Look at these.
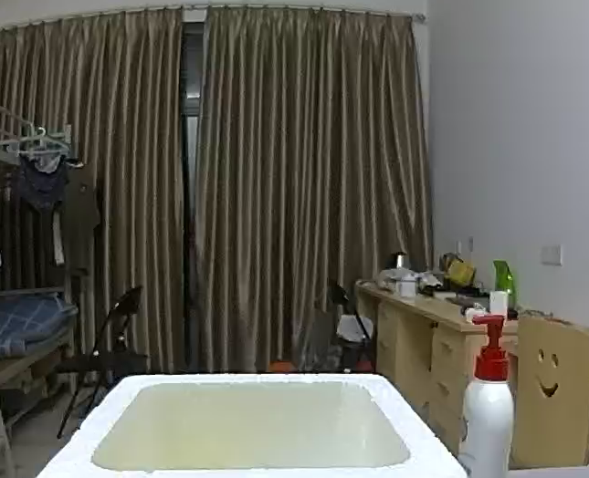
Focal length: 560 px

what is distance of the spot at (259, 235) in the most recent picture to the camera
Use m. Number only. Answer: 3.93
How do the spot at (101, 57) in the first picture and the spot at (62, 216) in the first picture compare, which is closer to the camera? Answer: spot at (62, 216) in the first picture
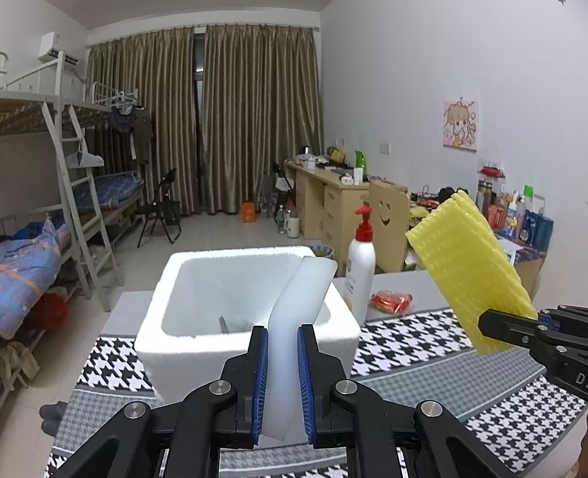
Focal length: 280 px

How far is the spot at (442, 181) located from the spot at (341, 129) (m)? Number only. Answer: 1.85
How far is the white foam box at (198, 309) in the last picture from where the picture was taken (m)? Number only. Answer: 0.33
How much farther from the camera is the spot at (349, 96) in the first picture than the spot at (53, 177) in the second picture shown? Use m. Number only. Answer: 1.75
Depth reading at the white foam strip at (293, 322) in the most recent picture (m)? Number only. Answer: 0.13
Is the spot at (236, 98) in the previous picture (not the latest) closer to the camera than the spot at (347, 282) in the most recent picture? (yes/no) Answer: No
